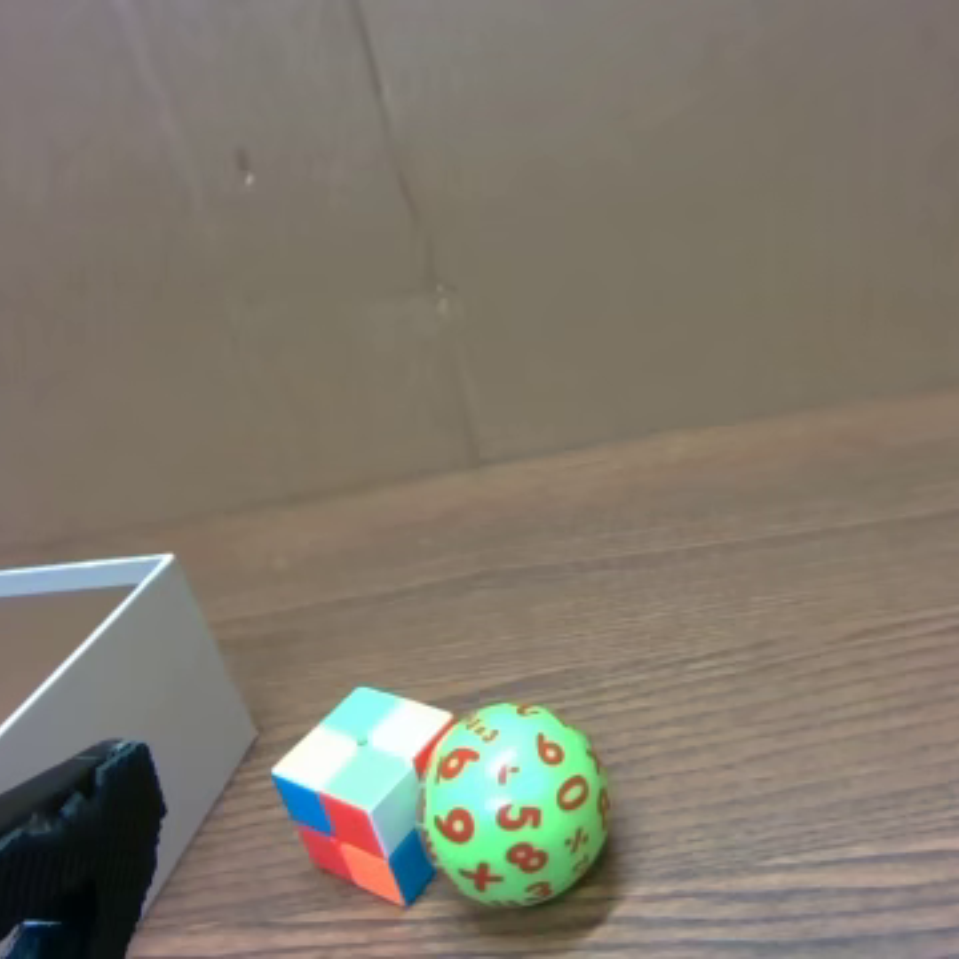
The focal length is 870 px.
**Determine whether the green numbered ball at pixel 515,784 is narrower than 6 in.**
Yes.

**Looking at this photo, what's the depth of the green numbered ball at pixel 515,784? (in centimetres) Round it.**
27 cm.

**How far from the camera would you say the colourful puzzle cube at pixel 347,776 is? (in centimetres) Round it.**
30 cm.

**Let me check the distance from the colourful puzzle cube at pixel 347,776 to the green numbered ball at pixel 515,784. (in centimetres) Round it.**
7 cm.

